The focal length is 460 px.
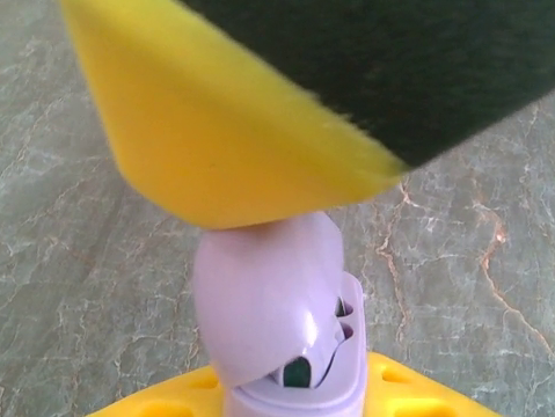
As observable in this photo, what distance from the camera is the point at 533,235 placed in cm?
30.0

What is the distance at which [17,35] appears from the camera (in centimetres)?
41.4

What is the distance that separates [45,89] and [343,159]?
0.394m

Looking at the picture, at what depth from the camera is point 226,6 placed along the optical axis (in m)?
0.036

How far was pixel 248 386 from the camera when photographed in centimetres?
6.0

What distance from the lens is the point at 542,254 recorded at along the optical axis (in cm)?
29.2

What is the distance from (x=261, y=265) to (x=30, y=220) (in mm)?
277

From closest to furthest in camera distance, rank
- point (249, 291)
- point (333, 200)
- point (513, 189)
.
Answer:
point (333, 200) < point (249, 291) < point (513, 189)

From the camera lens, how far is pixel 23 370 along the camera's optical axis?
0.787 ft

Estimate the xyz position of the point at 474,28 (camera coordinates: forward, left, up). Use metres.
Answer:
(0.035, -0.015, 0.014)

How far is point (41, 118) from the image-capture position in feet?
1.152

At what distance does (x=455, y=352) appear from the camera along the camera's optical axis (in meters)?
0.252

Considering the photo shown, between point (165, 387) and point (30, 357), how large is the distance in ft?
0.692

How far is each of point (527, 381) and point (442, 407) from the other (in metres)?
0.218

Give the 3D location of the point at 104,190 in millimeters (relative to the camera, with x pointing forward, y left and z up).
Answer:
(312, 117, 12)

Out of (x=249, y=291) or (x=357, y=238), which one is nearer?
(x=249, y=291)

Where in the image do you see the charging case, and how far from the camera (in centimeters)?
(284, 380), 6.0 centimeters

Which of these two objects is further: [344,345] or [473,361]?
[473,361]
